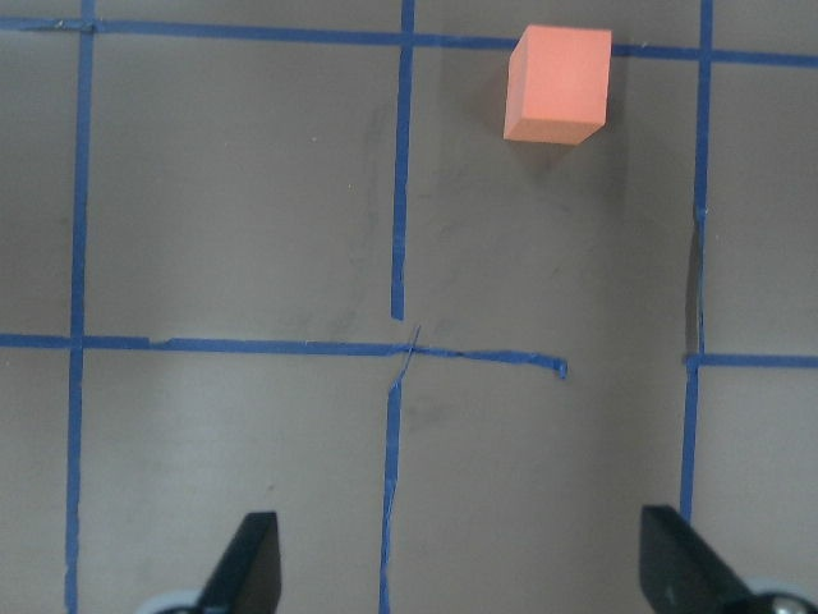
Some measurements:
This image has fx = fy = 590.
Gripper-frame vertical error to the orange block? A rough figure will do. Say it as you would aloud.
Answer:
up eight inches
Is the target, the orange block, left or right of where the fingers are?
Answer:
right
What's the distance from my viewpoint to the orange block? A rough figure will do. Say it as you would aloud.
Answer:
sixteen inches
